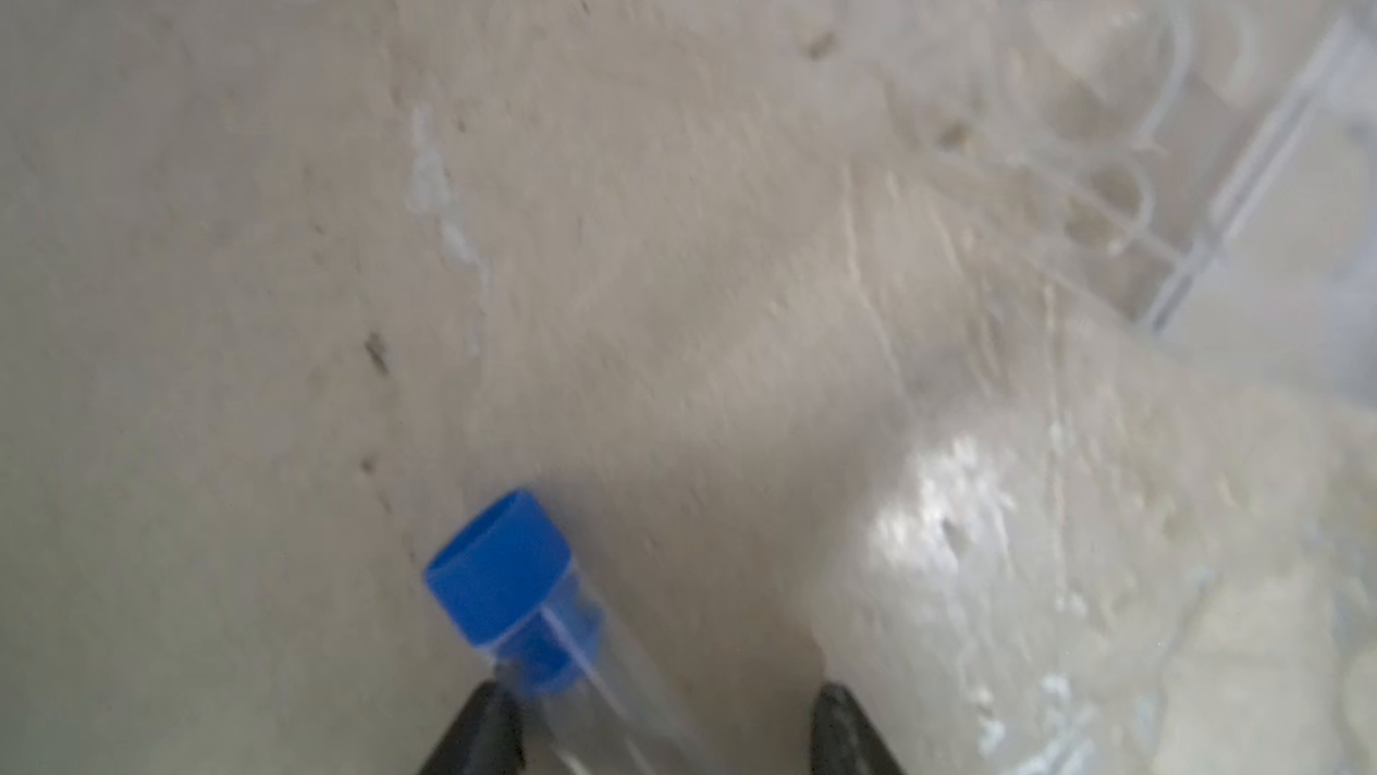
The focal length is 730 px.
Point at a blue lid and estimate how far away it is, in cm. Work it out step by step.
Location: (500, 571)
Endpoints: (468, 525), (577, 674)
Apparent span = sqrt((577 - 468)**2 + (674 - 525)**2) = 185 px
Actual span ~ 2.4 cm
Depth = focal length * actual span / apparent span = 730 * 2.4 / 185 = 9.5 cm
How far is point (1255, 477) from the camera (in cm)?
9.2
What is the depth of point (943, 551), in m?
0.095
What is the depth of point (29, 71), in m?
0.092
